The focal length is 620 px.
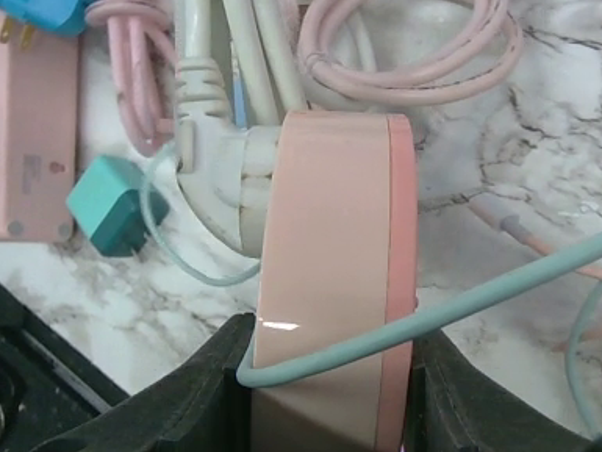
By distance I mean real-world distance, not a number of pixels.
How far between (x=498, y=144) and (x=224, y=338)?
18.8 centimetres

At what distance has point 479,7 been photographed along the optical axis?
0.252 meters

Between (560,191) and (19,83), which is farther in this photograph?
(19,83)

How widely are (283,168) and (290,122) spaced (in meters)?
0.014

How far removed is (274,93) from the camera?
0.558ft

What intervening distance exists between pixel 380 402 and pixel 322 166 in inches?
1.84

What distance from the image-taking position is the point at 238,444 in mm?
104

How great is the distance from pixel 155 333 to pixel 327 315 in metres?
0.270

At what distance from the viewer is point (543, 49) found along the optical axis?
0.261 meters

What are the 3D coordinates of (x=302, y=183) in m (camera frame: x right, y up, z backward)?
(0.001, 0.008, -0.120)

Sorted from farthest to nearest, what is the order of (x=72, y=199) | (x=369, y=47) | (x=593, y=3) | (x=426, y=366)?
(x=72, y=199) → (x=369, y=47) → (x=593, y=3) → (x=426, y=366)

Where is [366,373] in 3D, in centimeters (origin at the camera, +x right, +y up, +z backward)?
(1.2, -2.7, -11.0)

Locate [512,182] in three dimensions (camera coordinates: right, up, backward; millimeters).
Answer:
(94, 19, -265)

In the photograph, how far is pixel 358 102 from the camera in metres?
0.260

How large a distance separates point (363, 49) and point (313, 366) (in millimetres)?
213

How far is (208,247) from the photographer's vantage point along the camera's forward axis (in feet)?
1.136

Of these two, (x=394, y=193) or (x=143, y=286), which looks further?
(x=143, y=286)

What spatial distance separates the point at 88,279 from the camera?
0.391 m

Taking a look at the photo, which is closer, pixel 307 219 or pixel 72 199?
pixel 307 219

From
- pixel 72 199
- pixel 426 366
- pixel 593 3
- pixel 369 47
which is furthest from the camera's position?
pixel 72 199

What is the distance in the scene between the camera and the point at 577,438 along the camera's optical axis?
2.81 inches

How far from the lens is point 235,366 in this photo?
0.108 meters

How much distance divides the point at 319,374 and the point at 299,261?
0.068 ft
